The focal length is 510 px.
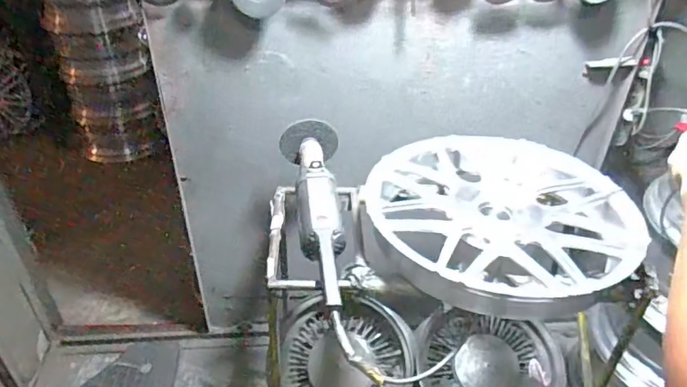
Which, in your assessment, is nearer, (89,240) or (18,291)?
(18,291)

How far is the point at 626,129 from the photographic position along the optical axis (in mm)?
1296

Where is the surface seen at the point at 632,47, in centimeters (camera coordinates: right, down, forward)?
(64.7, -32.8, 118.5)

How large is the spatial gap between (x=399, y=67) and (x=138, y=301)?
3.793 feet

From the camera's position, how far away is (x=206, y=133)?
126.6cm

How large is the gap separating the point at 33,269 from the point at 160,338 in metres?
0.418

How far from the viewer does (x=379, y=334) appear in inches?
47.95

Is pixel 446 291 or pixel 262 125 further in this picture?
pixel 262 125

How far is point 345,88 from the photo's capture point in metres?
1.263

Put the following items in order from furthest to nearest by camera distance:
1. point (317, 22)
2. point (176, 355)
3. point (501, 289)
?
point (176, 355) → point (317, 22) → point (501, 289)

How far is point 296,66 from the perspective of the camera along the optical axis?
120.5cm

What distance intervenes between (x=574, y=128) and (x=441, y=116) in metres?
0.326

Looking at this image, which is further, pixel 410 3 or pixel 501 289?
pixel 410 3

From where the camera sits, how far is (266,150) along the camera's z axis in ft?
4.460

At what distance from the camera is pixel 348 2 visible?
1081 millimetres

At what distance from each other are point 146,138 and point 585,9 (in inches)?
75.83

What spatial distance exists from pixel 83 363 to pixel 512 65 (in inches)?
56.65

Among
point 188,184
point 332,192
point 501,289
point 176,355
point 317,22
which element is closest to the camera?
point 501,289

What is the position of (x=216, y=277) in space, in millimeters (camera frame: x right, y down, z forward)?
(-368, 243, 1448)

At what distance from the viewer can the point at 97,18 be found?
2.123m

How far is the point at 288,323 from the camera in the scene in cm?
126.5

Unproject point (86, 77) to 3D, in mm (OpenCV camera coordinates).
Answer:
(-1134, -512, 2202)

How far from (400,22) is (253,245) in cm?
74.0
